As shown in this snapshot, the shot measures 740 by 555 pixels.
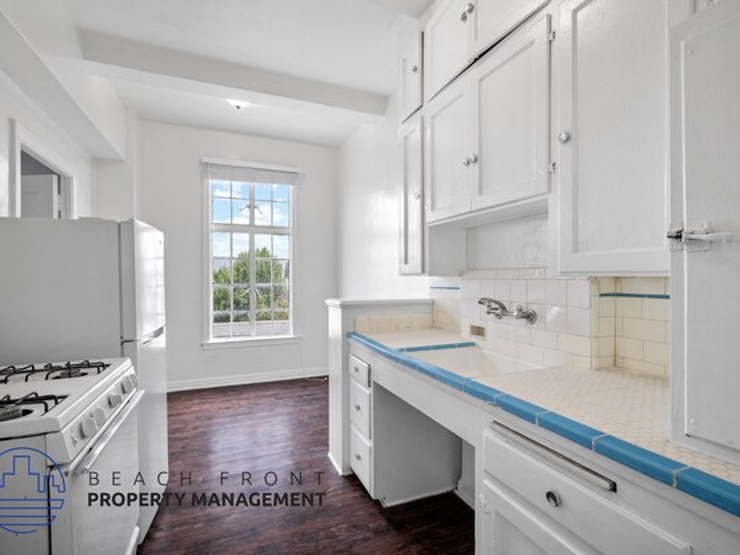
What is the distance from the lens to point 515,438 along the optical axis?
3.43 ft

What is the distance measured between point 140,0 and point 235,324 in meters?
3.06

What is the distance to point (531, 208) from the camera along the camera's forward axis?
162cm

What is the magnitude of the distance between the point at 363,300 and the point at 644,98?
5.58 ft

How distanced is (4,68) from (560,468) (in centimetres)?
297

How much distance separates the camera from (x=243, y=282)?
14.8 feet

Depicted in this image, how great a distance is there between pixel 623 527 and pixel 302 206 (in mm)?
4313

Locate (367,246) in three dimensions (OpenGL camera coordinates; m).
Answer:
(-0.02, 0.31, -3.87)

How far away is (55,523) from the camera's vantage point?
1.06 meters

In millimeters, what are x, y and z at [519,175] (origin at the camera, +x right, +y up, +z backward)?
(557, 379, -1435)

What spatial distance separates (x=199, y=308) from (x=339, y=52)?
9.45 ft

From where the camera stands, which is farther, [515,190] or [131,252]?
[131,252]

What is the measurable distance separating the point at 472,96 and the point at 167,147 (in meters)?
3.52

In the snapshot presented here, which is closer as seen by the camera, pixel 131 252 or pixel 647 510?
pixel 647 510

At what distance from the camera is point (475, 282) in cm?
218

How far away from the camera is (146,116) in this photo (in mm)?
3890

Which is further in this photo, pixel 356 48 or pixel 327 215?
pixel 327 215

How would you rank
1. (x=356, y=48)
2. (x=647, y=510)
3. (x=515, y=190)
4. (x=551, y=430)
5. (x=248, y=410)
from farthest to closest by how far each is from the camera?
(x=248, y=410) → (x=356, y=48) → (x=515, y=190) → (x=551, y=430) → (x=647, y=510)

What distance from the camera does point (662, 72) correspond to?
0.95 m

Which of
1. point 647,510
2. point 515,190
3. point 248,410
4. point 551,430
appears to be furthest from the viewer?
point 248,410

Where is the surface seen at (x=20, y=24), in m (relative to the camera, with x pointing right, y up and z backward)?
(-1.52, 1.10, -1.76)

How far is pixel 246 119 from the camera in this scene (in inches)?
155

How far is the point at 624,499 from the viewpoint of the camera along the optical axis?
30.3 inches
